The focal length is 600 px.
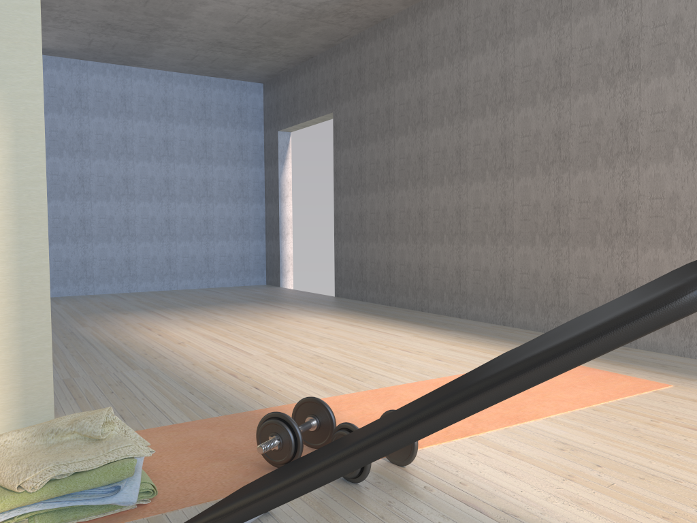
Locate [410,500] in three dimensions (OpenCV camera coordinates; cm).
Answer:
(17, 65, 165)

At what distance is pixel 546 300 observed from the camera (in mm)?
4274

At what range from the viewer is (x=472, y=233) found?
4897mm

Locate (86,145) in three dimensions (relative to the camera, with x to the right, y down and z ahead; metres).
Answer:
(-3.10, -1.37, 7.13)

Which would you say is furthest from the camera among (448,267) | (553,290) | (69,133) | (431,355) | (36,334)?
(69,133)

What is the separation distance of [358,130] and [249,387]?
3975mm

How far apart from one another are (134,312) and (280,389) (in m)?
3.20

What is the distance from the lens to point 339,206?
262 inches

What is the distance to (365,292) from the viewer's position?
627 centimetres

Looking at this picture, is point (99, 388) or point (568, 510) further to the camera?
point (99, 388)

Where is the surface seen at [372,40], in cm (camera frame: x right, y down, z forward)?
(24, -220, 600)

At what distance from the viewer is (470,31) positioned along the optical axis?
4.83 meters

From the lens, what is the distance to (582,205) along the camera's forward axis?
4000 mm

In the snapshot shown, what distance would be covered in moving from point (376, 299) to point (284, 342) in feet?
7.18

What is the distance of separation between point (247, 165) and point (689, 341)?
6.07 m

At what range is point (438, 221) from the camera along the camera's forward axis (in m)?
5.24

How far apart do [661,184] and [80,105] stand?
6267mm

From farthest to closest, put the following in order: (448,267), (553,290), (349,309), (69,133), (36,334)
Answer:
(69,133) → (349,309) → (448,267) → (553,290) → (36,334)

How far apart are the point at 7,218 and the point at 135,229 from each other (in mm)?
5493

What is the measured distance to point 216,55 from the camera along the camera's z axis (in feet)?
22.8

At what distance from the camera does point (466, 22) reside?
4.87 m

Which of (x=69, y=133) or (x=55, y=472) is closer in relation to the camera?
(x=55, y=472)
